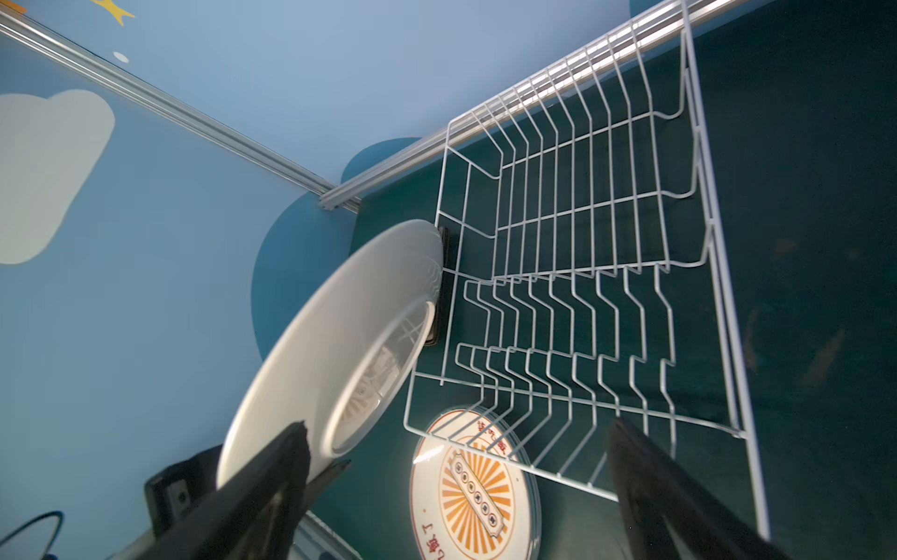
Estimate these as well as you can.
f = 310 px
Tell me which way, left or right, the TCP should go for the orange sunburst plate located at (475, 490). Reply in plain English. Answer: To reach the orange sunburst plate located at (475, 490), the hand has to go right.
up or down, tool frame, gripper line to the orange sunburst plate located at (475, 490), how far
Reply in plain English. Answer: In the wrist view, the vertical jog that puts the tool tip in line with the orange sunburst plate located at (475, 490) is 36.3 cm down.
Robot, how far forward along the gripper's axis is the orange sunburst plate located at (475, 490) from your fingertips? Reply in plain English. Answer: The gripper's remaining advance to be level with the orange sunburst plate located at (475, 490) is 18.1 cm.
